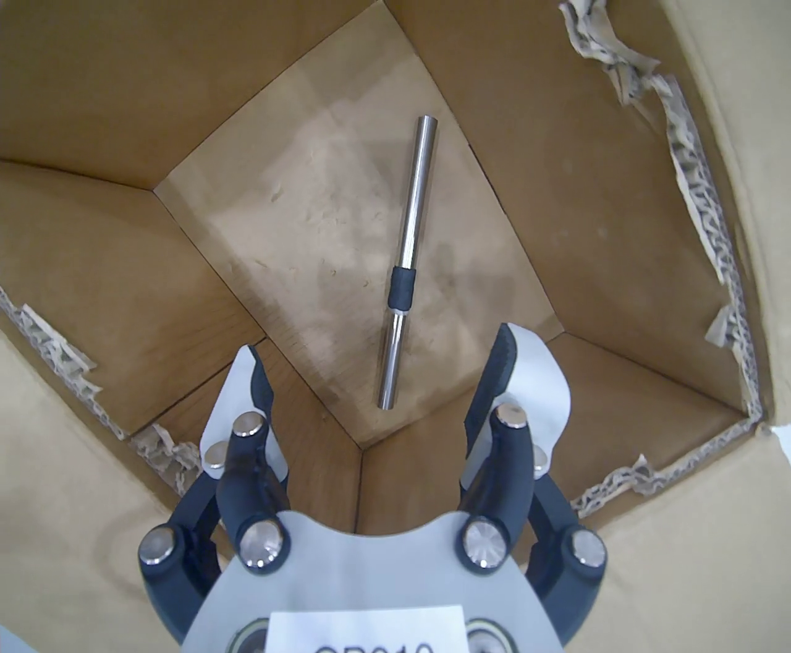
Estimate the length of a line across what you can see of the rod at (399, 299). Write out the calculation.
Actual size ≈ 23.4 cm
Endpoints: (384, 409), (426, 116)
Size in pixels = √((426 − 384)² + (409 − 116)²) = 296 px
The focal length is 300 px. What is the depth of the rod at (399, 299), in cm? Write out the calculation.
Distance = focal length × actual size ÷ size in pixels = 300 × 23.4 ÷ 296 = 23.7 cm
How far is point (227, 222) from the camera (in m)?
0.24
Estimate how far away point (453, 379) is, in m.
0.28
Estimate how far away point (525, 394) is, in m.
0.08
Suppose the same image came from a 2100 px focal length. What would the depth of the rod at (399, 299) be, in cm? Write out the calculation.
Distance = focal length × actual size ÷ size in pixels = 2100 × 23.4 ÷ 296 = 166.0 cm
